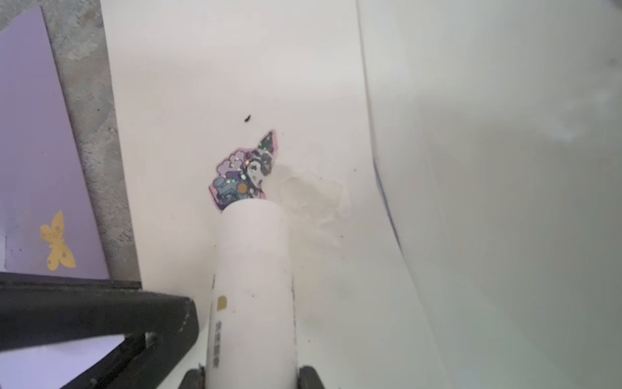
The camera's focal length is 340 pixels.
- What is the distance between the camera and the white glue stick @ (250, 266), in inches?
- Estimated at 3.8 in.
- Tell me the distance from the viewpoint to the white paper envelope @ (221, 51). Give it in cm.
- Estimated at 13.6 cm.
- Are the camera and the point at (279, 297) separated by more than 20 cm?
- nope
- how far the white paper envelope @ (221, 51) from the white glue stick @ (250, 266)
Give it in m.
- About 0.086 m apart.
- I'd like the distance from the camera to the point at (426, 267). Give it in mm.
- About 124 mm from the camera.
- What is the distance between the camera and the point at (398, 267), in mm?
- The point at (398, 267) sits about 125 mm away.
